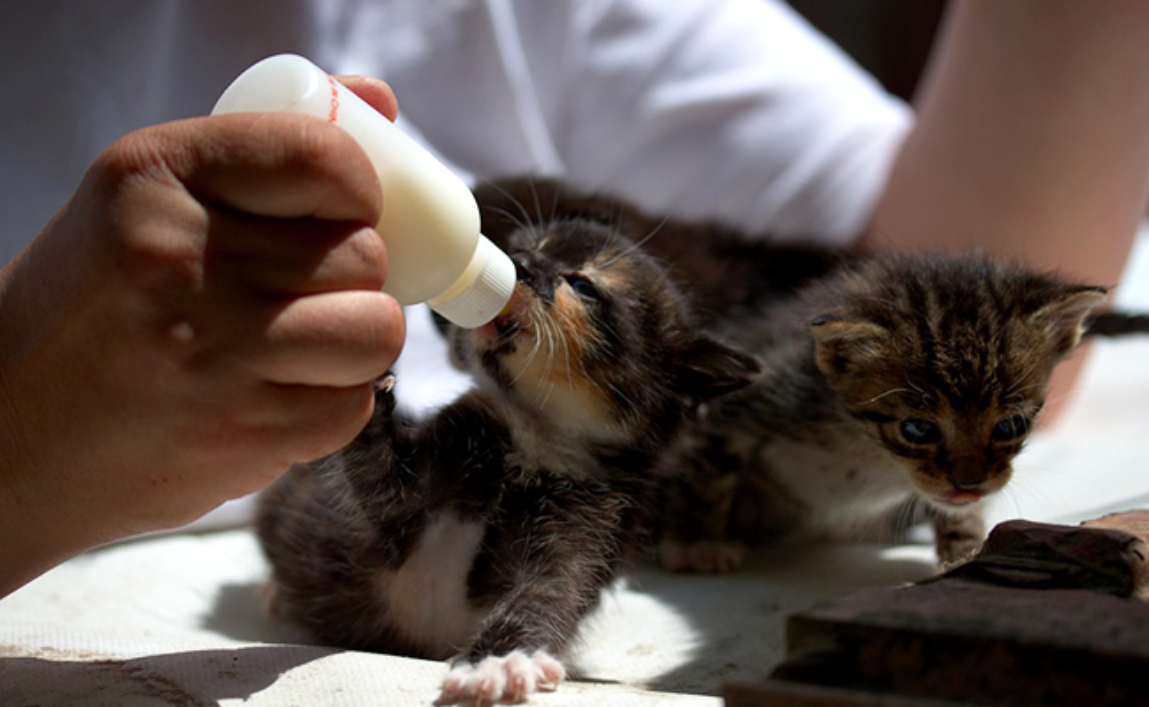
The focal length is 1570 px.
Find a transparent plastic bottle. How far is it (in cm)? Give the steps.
Location: (407, 186)
Edges: (269, 59), (502, 306)
Size in the image = √((502 - 269)² + (306 - 59)²) = 340 px
True size ≈ 10.0 cm
Depth = focal length · true size / size in the image = 1570 · 10.0 / 340 = 46.2 cm
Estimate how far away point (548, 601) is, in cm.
51.8
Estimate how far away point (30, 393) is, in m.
0.450
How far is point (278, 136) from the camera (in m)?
0.428
